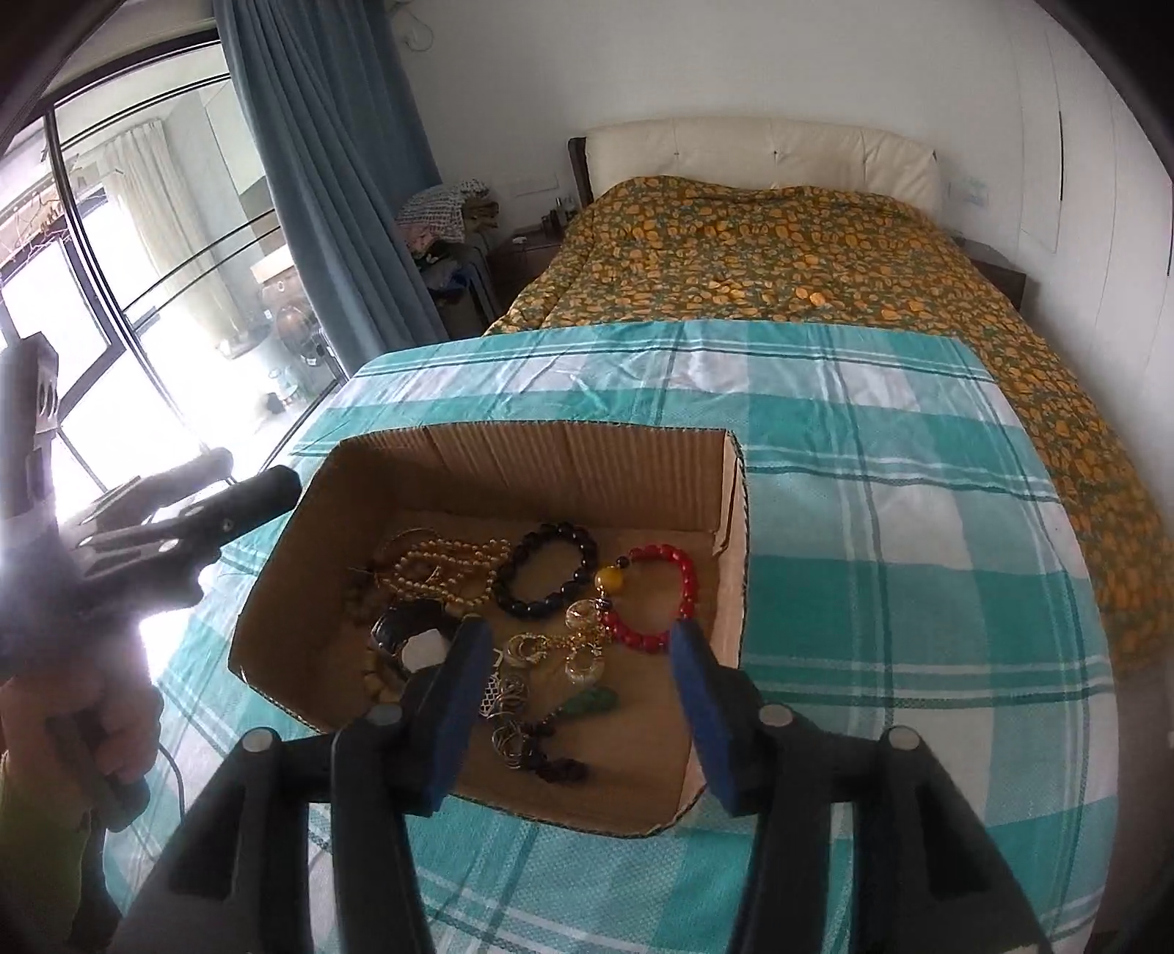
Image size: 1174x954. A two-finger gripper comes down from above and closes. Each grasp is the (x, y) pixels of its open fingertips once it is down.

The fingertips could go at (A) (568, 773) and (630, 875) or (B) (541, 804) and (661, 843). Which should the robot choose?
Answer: A

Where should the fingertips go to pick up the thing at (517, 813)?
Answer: [[582, 856], [588, 790]]

